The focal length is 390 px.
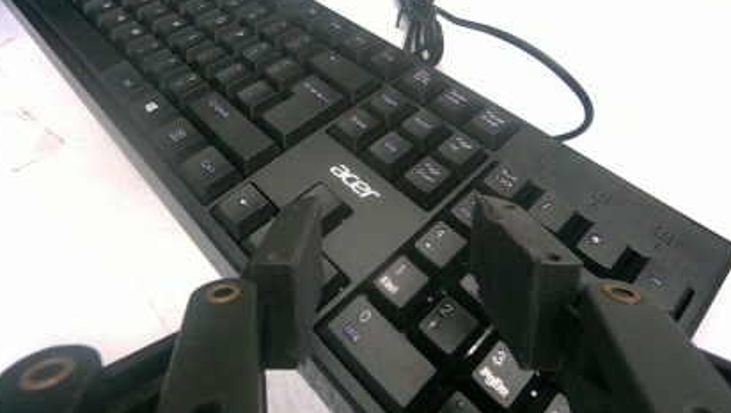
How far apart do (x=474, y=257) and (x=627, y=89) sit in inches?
7.29

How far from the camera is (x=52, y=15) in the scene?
0.215 meters

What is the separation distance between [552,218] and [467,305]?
45mm

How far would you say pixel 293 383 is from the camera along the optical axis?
0.400ft

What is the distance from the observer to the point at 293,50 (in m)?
0.187

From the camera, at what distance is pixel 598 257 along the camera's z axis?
125 millimetres

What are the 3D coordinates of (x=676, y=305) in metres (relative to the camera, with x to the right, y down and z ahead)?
(0.096, 0.031, 0.118)

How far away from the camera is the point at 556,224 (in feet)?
0.432

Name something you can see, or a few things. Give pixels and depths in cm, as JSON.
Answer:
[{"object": "black Acer keyboard", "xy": [281, 100], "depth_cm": 17.2}]

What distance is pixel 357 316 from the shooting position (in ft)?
0.381

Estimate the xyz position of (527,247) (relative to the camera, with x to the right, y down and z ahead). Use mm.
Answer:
(30, 8, 72)

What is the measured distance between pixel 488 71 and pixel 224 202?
0.163 meters

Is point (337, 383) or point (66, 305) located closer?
point (337, 383)

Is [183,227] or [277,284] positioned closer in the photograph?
[277,284]

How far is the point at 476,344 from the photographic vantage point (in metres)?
0.112

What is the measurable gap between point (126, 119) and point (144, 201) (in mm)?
39

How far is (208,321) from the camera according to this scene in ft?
0.200

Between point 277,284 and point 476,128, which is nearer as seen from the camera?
point 277,284
